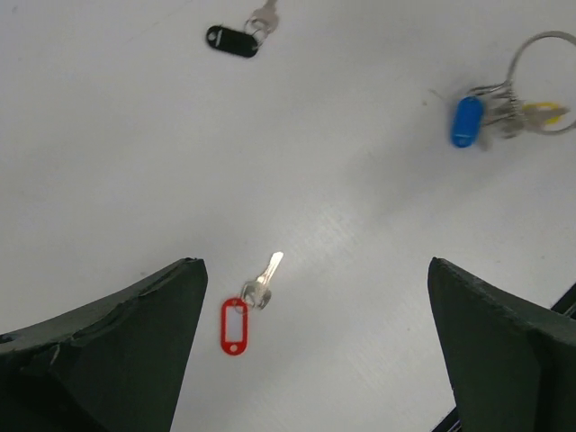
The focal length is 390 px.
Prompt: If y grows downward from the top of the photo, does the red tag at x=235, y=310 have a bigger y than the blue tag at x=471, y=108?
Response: yes

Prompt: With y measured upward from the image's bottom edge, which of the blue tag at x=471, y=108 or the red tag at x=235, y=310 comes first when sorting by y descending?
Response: the blue tag

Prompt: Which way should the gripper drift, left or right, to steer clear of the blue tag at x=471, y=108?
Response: left

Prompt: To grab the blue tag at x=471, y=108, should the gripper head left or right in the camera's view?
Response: right

